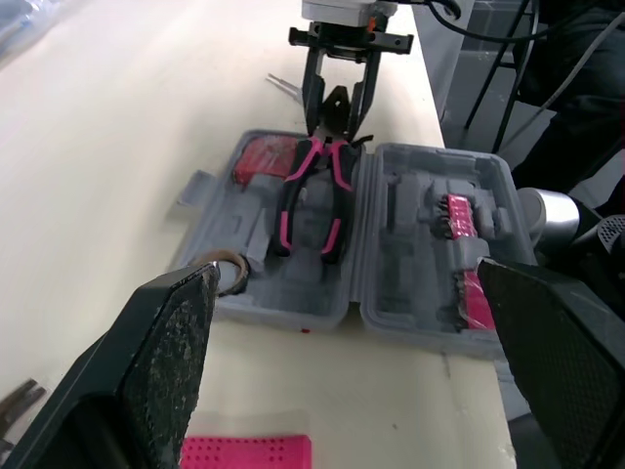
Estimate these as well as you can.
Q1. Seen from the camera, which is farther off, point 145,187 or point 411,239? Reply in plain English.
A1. As for point 145,187 and point 411,239, the farther away is point 145,187.

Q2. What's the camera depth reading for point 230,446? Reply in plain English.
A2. From the viewpoint of this photo, point 230,446 is 19.1 cm away.

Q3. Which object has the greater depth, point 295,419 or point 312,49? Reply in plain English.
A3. Between point 295,419 and point 312,49, the one lying at greater depth is point 312,49.

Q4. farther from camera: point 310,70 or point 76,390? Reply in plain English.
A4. For point 310,70 versus point 76,390, the deeper object is point 310,70.

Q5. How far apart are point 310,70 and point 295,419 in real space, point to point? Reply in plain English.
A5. The straight-line distance between point 310,70 and point 295,419 is 25.9 cm.

